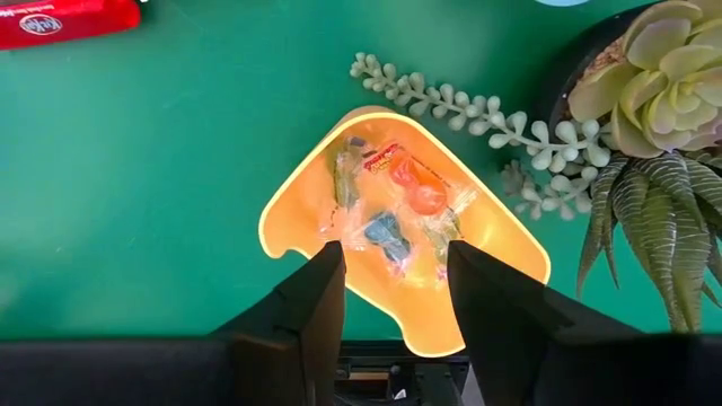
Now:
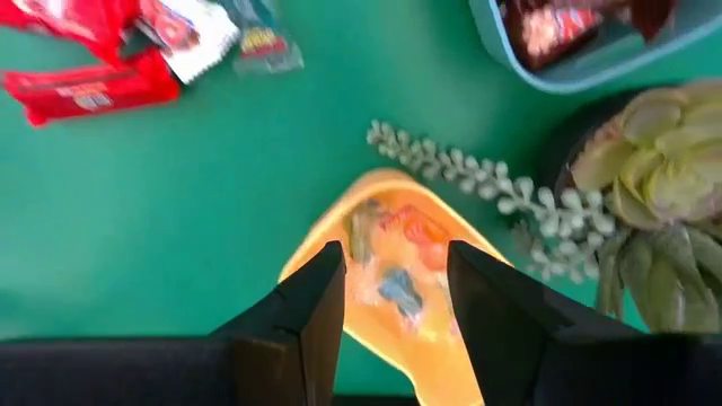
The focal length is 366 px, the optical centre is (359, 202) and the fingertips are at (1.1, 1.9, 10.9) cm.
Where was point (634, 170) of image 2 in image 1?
[635, 96]
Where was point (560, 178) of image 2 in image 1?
[555, 109]
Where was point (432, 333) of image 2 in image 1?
[420, 278]
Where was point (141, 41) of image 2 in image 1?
out of view
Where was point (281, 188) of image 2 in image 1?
[260, 128]
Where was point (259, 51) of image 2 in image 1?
out of view
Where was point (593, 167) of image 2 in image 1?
[592, 94]
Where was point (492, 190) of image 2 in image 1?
[483, 125]
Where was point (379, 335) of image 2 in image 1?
[367, 280]
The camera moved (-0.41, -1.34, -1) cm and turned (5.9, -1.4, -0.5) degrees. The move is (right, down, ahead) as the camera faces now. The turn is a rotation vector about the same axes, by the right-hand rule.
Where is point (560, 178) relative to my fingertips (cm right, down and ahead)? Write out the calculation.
Same point in image 1: (555, 109)
Lens distortion: small
With the camera's turn undone = (555, 109) rotated by (-5.9, 1.4, 0.5) degrees = (563, 149)
Disparity in y = 149 - 178 = -29 px
Pixels from centre = 149 - 202 = -53 px
Depth = (focal length * move down - pixels from centre * move ahead) / disparity = (366 * (-1.34) - (-53) * (-1)) / (-29) = (-490.44 - 53) / (-29) = -543.44 / (-29) = 18.7 cm
Right of the camera = (x - centre x) * depth / focal length = (560 - 359) * 18.7 / 366 = 10.3 cm
Down from the camera = (y - centre y) * depth / focal length = (178 - 202) * 18.7 / 366 = -1.2 cm
Offset = (right, down, depth) - fingertips = (10.3, -1.2, 18.7) - (1.1, 1.9, 10.9) = (9.2, -3.1, 7.8) cm
Between the fingers? no
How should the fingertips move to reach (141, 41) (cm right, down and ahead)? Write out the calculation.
Same point in image 1: out of view, so can't triangulate
Depth by eye: about 18.5 cm
Right of the camera: about -11.2 cm
Down from the camera: about -8.3 cm
Offset = (right, down, depth) - fingertips = (-11.2, -8.3, 18.5) - (1.1, 1.9, 10.9) = (-12.3, -10.2, 7.6) cm
Between the fingers? no
